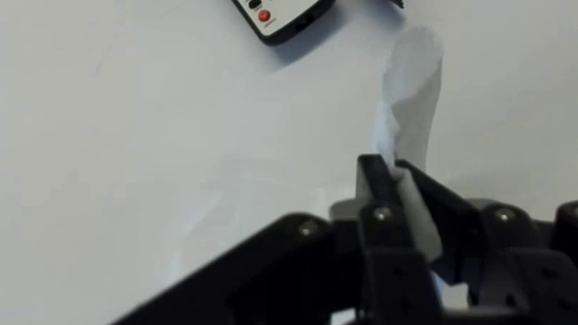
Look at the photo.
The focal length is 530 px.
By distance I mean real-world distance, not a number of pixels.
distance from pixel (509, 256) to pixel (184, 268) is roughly 22.4 cm
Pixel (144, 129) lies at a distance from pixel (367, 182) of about 21.0 cm.
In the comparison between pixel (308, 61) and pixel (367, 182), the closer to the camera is pixel (367, 182).
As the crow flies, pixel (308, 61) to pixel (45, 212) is 18.9 cm.
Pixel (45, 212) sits 33.4 cm from the camera.
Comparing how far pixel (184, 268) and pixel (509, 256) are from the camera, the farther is pixel (184, 268).
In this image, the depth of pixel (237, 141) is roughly 30.8 cm.
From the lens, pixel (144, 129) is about 32.8 cm away.
